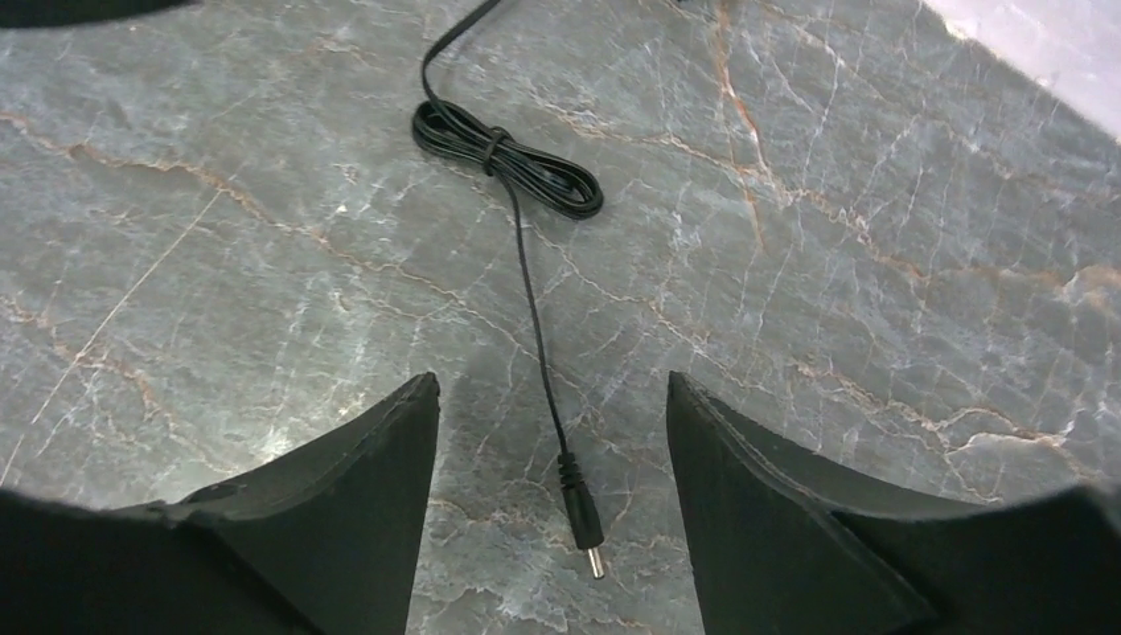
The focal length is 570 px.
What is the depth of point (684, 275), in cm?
18.2
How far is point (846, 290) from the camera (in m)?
0.185
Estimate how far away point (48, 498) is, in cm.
15.5
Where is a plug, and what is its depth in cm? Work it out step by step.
Position in the image: (574, 488)
Edge pixels: (565, 453), (601, 578)
Size in pixels = sqrt((601 - 565)^2 + (578 - 453)^2) = 130 px
True size ≈ 3.6 cm
Distance = focal length * true size / size in pixels = 570 * 3.6 / 130 = 15.8 cm
